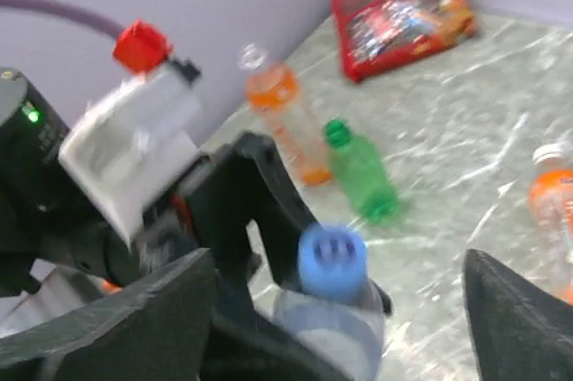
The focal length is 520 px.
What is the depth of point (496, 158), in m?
0.654
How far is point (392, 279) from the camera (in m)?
0.606
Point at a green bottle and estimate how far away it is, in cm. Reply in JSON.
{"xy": [359, 168], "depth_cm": 58.1}
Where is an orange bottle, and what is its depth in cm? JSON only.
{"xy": [272, 86], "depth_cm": 59.7}
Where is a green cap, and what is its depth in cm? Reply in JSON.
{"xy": [338, 135], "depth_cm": 55.5}
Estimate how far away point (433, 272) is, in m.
0.593
